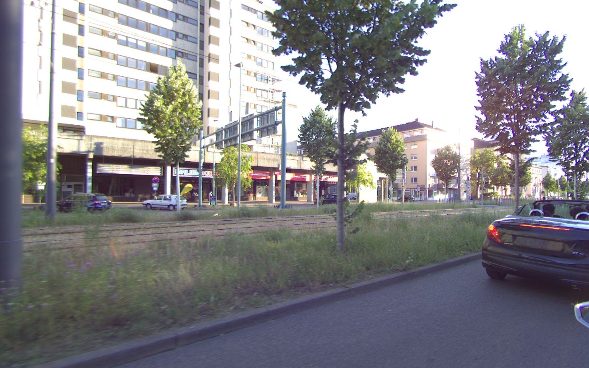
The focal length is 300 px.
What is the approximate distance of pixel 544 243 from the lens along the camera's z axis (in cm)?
415

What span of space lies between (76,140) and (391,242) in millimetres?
31695

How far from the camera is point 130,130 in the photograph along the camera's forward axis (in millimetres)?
42453

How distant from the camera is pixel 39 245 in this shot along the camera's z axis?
6.05 m

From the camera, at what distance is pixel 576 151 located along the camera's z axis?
1882 cm

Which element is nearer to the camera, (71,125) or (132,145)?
(132,145)

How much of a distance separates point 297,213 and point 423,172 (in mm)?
62560

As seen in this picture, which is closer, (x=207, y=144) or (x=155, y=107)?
(x=155, y=107)

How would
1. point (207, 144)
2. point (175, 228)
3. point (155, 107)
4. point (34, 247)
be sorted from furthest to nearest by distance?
point (207, 144) → point (155, 107) → point (175, 228) → point (34, 247)

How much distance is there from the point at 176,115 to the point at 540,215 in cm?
1378

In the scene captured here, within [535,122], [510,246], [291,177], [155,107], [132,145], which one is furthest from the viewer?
[291,177]

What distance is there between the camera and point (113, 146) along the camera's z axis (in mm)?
30030

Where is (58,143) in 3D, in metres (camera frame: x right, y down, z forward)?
(-21.54, -3.69, 27.33)

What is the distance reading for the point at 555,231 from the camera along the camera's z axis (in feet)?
13.4

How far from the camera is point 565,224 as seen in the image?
4112 mm

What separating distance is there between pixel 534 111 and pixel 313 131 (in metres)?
12.6

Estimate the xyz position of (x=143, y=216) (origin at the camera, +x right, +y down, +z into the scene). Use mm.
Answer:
(-6721, 1300, 13238)

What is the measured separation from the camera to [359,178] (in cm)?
4351

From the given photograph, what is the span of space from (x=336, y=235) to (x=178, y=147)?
38.2 ft

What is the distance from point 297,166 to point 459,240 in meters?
42.9

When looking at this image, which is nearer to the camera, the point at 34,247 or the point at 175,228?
the point at 34,247

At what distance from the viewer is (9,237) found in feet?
10.1

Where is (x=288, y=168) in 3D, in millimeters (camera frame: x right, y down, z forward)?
(-1444, -2884, 51652)
